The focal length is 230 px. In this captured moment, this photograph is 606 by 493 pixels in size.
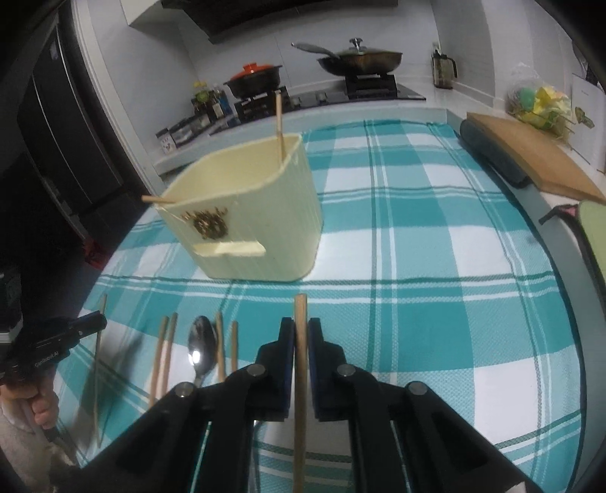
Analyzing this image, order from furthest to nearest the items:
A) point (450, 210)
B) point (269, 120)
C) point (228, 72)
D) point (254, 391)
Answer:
point (228, 72) → point (269, 120) → point (450, 210) → point (254, 391)

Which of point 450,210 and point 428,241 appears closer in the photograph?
point 428,241

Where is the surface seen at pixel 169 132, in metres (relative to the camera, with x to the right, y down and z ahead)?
(-0.509, -0.510, 0.703)

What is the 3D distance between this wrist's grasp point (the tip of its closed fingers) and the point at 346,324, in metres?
0.095

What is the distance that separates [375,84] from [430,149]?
17.38 inches

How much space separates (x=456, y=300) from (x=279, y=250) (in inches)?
7.26

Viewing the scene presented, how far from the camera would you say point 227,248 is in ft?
0.791

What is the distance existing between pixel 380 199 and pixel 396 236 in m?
0.078

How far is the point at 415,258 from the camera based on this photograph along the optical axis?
236 mm

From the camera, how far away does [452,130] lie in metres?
0.430

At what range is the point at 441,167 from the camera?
335 millimetres

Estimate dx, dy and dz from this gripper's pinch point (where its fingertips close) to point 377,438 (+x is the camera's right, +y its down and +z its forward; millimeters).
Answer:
(19, 8, -86)

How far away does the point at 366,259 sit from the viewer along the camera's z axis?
0.253 meters

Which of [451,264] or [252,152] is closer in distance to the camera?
[451,264]

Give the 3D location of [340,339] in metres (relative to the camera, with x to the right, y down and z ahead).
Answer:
(0.038, 0.070, 0.203)

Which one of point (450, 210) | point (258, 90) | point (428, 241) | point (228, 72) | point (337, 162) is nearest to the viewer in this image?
point (428, 241)

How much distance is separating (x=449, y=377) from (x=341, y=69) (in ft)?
2.812

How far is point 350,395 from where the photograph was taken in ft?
0.214

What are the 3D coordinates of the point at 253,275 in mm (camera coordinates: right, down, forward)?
(-52, 15, 266)

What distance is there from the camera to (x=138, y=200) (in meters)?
0.800

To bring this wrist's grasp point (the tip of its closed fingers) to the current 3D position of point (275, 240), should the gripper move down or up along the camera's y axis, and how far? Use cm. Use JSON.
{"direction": "up", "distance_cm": 5.7}

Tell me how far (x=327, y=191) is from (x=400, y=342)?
0.855ft

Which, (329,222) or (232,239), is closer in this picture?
(232,239)

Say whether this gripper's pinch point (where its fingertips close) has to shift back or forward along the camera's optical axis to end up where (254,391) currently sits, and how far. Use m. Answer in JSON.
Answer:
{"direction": "back", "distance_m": 0.060}

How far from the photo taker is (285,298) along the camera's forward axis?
0.250m

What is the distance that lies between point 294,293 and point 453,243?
0.649 ft

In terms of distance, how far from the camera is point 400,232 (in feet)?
0.868
